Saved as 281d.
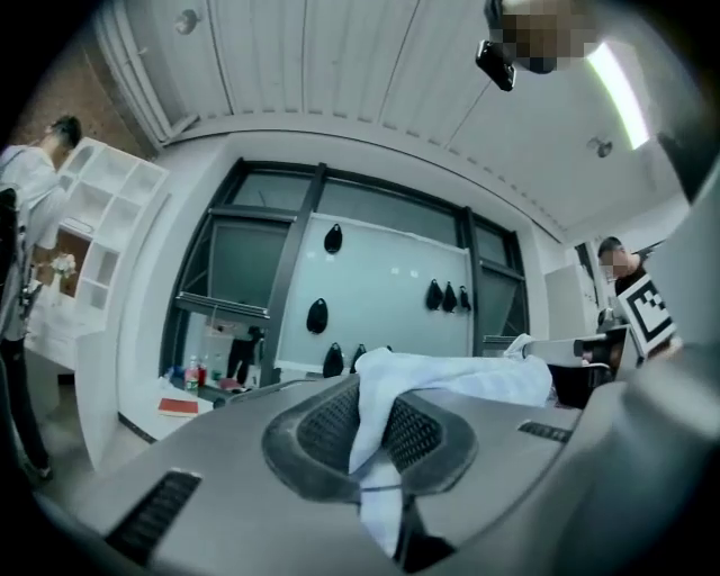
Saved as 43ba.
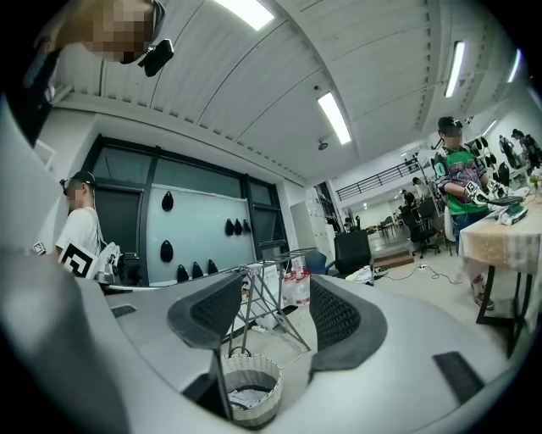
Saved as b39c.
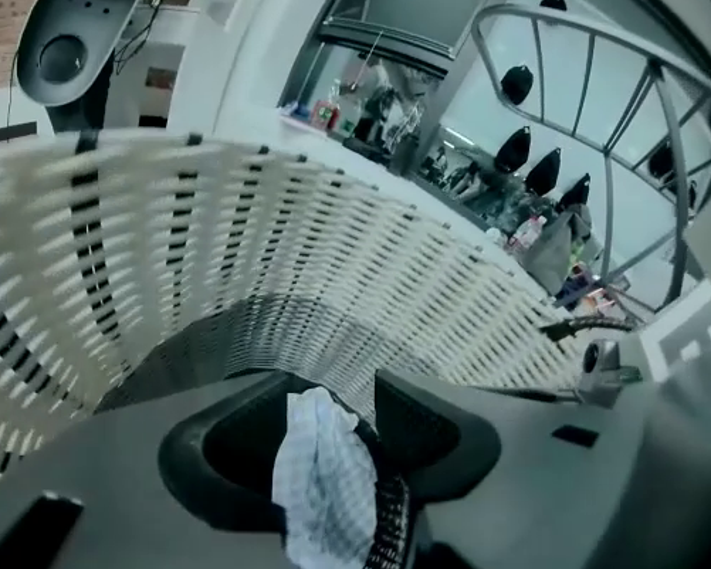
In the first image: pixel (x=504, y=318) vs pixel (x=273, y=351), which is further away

Between pixel (x=504, y=318) and pixel (x=273, y=351), the one lying at greater depth is pixel (x=504, y=318).

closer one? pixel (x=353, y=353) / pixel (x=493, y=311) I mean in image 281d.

The nearer to the camera, of pixel (x=353, y=353) and pixel (x=493, y=311), is pixel (x=353, y=353).

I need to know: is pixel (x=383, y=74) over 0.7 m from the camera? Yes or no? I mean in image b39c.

yes

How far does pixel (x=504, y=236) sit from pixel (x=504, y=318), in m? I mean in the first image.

Pixel (x=504, y=236) lies at a distance from pixel (x=504, y=318) of about 1.17 m.

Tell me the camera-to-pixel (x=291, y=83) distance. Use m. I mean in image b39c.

The distance from the camera to pixel (x=291, y=83) is 0.97 m.

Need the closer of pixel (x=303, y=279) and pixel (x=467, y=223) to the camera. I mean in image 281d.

Comparing how far pixel (x=303, y=279) and pixel (x=467, y=223) are from the camera, the nearer is pixel (x=303, y=279).

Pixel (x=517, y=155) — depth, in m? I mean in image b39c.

Looking through the camera, pixel (x=517, y=155) is about 0.81 m away.

